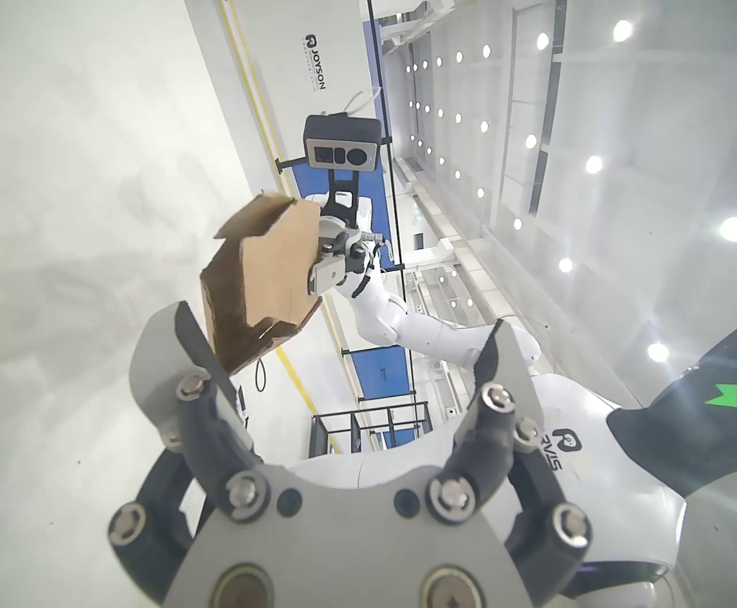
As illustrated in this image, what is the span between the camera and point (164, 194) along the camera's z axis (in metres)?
0.344

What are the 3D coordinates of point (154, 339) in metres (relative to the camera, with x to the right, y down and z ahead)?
(-0.061, 0.009, 0.084)

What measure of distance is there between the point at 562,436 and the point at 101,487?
1.687 feet

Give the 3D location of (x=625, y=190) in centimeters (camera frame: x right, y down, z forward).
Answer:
(330.0, -143.9, 308.1)

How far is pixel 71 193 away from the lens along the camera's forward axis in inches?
8.78

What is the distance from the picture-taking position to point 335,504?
58 millimetres

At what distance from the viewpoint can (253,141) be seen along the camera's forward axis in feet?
7.691

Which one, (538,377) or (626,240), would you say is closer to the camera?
(538,377)

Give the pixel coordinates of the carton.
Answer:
[271,276]

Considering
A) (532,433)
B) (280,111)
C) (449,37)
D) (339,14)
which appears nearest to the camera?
(532,433)

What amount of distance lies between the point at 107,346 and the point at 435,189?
25.575ft

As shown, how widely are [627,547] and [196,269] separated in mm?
648

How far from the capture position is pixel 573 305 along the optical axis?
13.799 ft

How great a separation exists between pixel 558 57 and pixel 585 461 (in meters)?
5.273

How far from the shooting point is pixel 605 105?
9.836ft

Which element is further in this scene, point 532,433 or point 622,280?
point 622,280

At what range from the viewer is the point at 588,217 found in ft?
11.958

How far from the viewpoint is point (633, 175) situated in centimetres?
294.7
